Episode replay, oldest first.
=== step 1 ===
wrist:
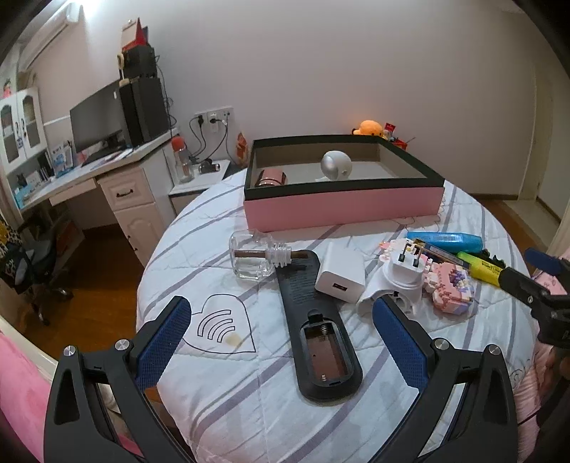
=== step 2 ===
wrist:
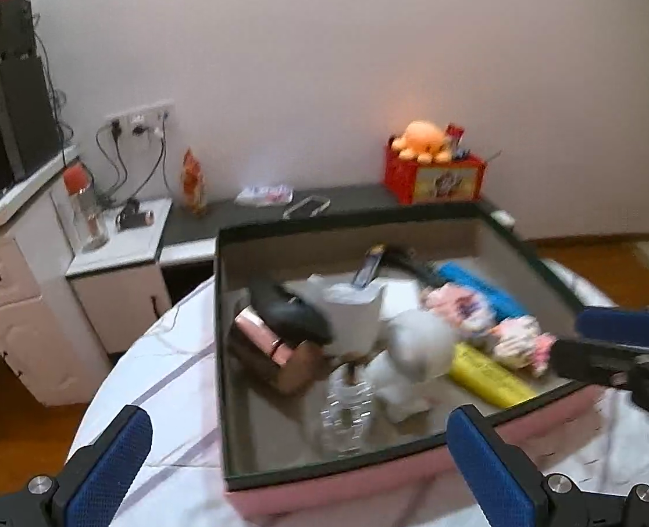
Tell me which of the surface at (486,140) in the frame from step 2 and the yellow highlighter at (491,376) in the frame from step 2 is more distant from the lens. It would be the surface at (486,140) in the frame from step 2.
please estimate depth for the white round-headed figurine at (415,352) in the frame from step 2 About 193 mm from the camera.
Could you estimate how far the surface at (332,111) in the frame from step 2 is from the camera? About 1184 mm.
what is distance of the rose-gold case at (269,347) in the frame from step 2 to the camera Estimated at 219 mm.
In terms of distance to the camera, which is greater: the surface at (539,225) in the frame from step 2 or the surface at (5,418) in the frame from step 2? The farther one is the surface at (539,225) in the frame from step 2.
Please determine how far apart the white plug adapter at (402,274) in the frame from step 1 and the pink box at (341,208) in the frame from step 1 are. Estimated: 133 mm.
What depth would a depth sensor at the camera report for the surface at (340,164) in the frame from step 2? Depth: 1305 mm.
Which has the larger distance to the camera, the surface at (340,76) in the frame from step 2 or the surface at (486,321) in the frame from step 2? Probably the surface at (340,76) in the frame from step 2.
